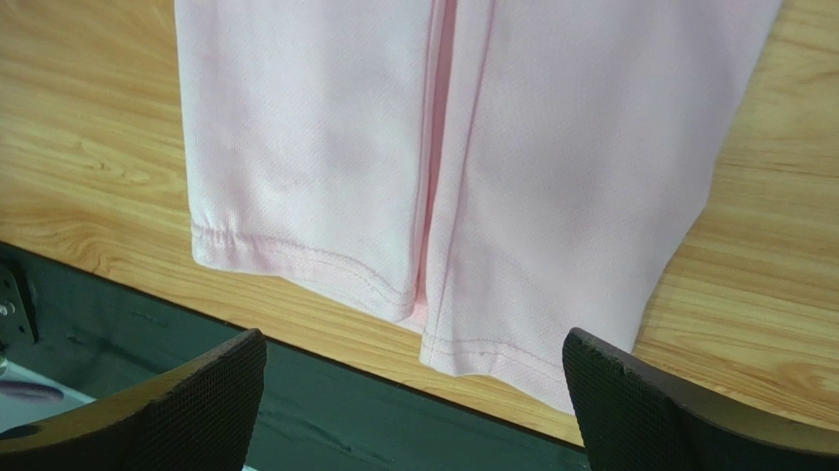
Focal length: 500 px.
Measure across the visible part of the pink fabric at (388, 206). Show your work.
Physical span ~ 24.7 cm
Opposite edges: (190, 206), (702, 206)
Apparent span = 702 - 190 = 512 px
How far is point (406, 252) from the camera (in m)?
0.238
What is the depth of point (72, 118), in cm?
27.9
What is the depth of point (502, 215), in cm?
21.4
